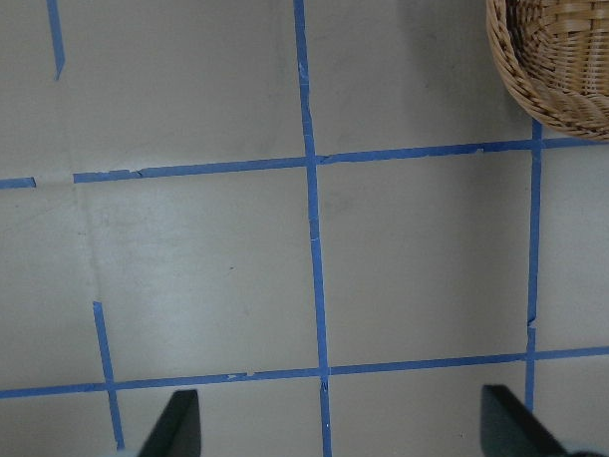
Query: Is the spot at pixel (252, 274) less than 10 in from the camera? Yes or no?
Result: no
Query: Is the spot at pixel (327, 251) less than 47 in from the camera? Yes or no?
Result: yes
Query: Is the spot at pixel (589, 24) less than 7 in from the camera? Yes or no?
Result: no
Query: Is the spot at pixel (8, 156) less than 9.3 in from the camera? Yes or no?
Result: no
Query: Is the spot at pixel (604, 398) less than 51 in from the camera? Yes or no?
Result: yes
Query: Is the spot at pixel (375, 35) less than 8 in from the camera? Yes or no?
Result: no
